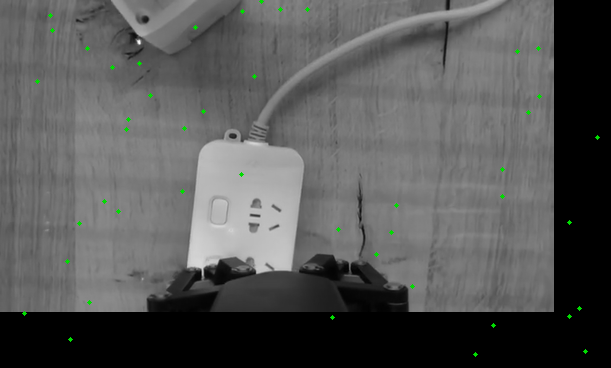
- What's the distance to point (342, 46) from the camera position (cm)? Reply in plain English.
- The image puts point (342, 46) at a depth of 27.6cm.
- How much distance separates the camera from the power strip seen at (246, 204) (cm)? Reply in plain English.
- Relative to the camera, the power strip seen at (246, 204) sits at a depth of 27.3cm.
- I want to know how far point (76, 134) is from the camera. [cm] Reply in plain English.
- The z-distance from the camera to point (76, 134) is 29.3cm.
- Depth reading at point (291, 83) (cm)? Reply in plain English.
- From the look of it, point (291, 83) is 27.6cm from the camera.
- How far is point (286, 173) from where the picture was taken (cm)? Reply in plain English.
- The z-distance from the camera to point (286, 173) is 27.2cm.
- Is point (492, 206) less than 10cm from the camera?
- No.
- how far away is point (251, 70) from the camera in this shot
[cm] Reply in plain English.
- Seen from the camera, point (251, 70) lies at a depth of 29.3cm.
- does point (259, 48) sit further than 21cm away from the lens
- Yes.
